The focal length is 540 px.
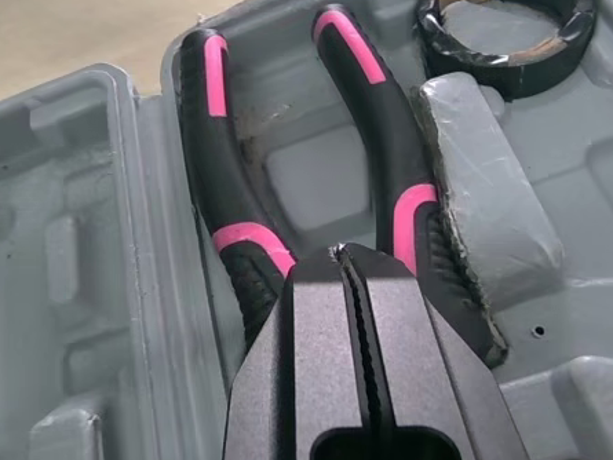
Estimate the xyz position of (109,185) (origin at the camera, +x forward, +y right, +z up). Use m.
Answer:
(0.154, -0.057, 0.013)

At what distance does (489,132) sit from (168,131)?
81mm

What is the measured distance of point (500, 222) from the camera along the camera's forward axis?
119mm

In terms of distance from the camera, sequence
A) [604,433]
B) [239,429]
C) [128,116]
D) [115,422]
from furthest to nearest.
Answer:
1. [128,116]
2. [115,422]
3. [604,433]
4. [239,429]

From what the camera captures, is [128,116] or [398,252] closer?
[398,252]

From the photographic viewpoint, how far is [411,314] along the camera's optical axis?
0.072 m

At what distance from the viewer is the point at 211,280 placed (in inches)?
4.99

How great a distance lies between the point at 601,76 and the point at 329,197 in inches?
2.87

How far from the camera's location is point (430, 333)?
7.0 centimetres

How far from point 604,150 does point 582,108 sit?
0.013 m

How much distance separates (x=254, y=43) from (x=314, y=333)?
0.374 ft

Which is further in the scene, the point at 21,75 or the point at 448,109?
the point at 21,75

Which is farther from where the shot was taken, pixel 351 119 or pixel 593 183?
pixel 351 119

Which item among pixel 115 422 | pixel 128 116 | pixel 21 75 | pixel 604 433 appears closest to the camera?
pixel 604 433

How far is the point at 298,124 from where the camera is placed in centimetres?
15.2

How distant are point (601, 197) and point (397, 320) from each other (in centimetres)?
7.7

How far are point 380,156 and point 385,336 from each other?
6.6 centimetres

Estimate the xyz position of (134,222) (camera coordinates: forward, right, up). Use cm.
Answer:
(13.0, -4.2, 0.2)

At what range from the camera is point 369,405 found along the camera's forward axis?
0.210 feet

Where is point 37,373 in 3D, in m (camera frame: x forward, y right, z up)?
(0.136, -0.068, -0.036)

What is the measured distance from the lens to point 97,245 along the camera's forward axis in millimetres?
147

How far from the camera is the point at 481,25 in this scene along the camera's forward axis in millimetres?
149

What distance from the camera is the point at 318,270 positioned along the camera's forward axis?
80 mm
